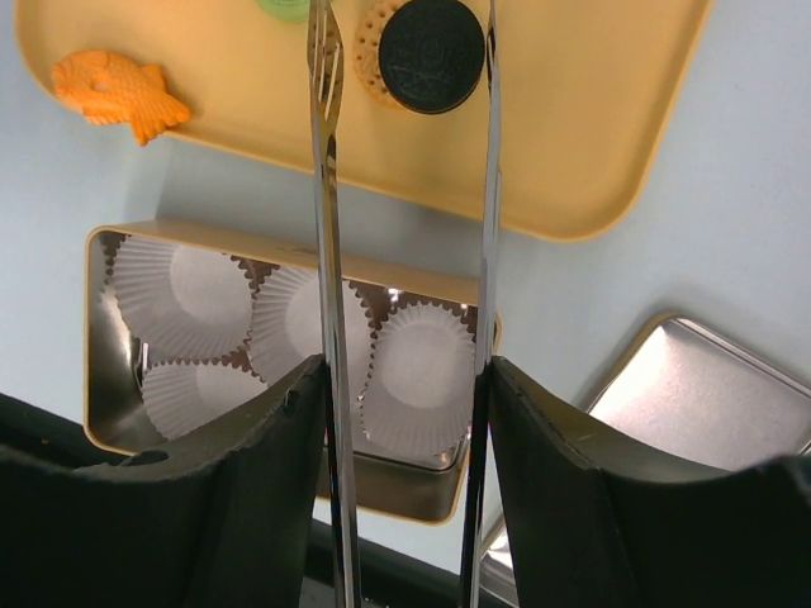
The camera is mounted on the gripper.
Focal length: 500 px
<question>One person says the paper cup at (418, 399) is left of the orange cookie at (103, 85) in the camera view; another says right. Which word did the mistaken person use: right or left?</question>
<answer>Left.</answer>
<question>In an image editor, if I drag the orange cookie horizontally until it overlaps the gripper, which direction, left or right, do I drag?</question>
<answer>Right.</answer>
<question>Which of the paper cup or the orange cookie has the larger y coordinate if y increases downward in the image?</question>
<answer>The paper cup.</answer>
<question>Sharing only one half of the picture, left or right, which half would mostly leave out the tray at (592, 70)?</question>
<answer>Left.</answer>
